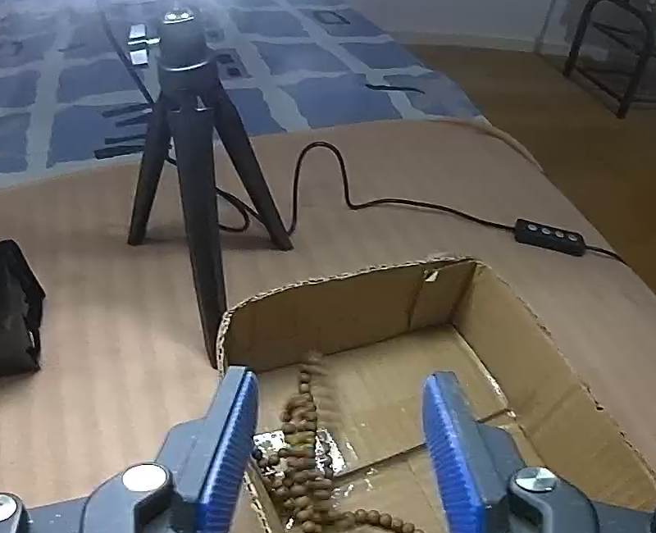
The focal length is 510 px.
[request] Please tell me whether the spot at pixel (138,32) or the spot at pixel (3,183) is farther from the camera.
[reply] spot at pixel (3,183)
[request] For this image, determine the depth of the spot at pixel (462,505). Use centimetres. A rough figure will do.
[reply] 8
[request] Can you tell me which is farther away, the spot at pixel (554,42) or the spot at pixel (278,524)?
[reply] spot at pixel (554,42)
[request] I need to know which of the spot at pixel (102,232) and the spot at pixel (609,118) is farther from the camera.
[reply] spot at pixel (609,118)
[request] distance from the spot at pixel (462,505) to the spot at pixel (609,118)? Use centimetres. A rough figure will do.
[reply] 180
